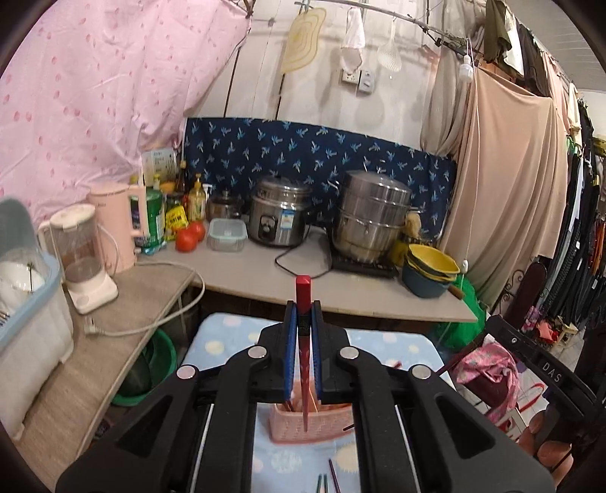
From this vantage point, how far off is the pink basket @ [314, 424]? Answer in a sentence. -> Along the camera's viewing axis, the pink basket @ [314, 424] is 0.277 metres out.
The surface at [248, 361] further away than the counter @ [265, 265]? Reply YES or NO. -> NO
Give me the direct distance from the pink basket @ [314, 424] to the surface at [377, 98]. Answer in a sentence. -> The pink basket @ [314, 424] and the surface at [377, 98] are 1.355 metres apart.
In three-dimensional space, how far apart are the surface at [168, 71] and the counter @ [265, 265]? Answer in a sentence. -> From the surface at [168, 71] to the counter @ [265, 265] it is 0.917 metres.
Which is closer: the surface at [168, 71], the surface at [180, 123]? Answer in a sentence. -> Of the surface at [168, 71] and the surface at [180, 123], the shallower in depth is the surface at [168, 71].
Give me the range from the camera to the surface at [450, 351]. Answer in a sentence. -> The surface at [450, 351] is at a depth of 0.904 metres.
